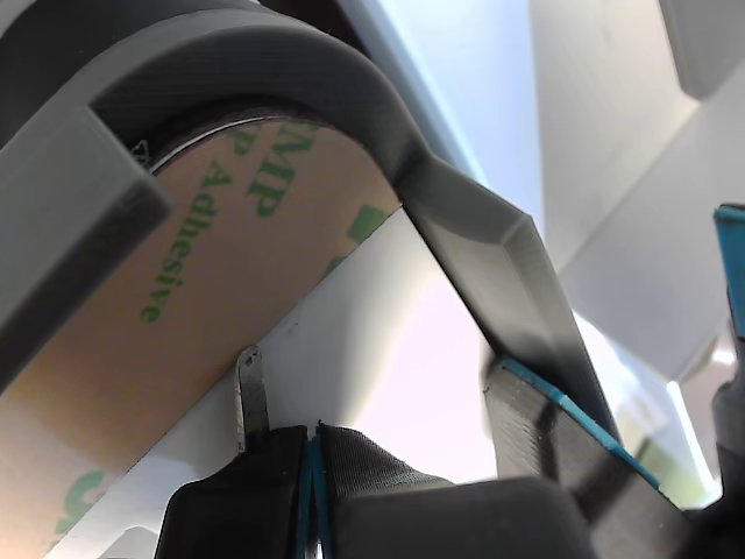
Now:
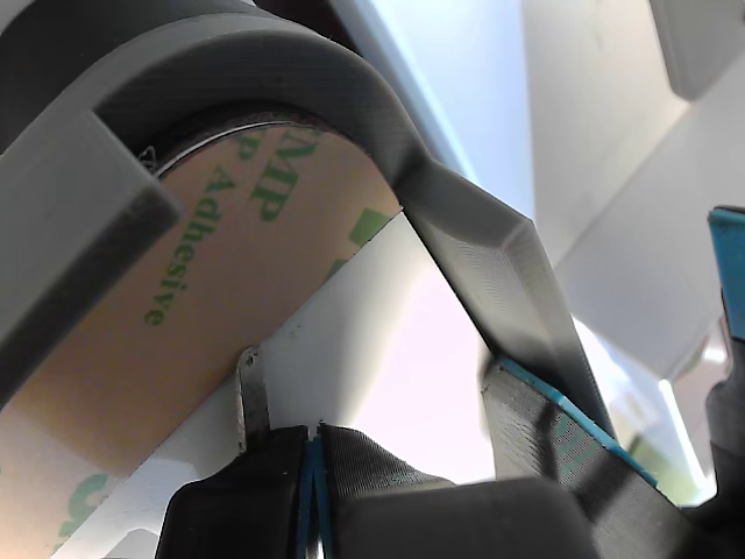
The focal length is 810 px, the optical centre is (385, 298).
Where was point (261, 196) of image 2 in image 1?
[257, 191]
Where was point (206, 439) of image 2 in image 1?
[204, 437]
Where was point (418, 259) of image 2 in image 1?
[418, 255]
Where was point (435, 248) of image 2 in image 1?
[436, 245]
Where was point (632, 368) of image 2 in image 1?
[641, 370]
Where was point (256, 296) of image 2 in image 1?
[253, 293]
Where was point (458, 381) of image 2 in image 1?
[460, 380]
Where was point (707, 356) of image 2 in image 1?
[716, 358]
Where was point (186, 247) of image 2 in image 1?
[182, 243]
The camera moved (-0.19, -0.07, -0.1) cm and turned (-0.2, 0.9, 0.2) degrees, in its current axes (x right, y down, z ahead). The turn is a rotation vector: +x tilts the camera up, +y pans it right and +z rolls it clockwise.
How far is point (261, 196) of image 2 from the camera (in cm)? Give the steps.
In image 1: (257, 191)
Lens distortion: small
With the camera's turn undone = (257, 191) rotated by (0.2, -0.9, -0.2) degrees = (243, 188)
Shift in x = 243 - 261 = -18 px
Pixels from centre = 243 - 385 = -142 px
Depth = (focal length × move right - pixels from centre × move ahead) / shift = (810 × (-0.19) - (-142) × (-0.1)) / (-18) = (-153.9 - 14.2) / (-18) = -168.1 / (-18) = 9.3 cm
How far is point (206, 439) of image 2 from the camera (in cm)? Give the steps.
In image 1: (204, 437)
Lens distortion: too large to triangulate
Estimated depth ≈ 11.8 cm
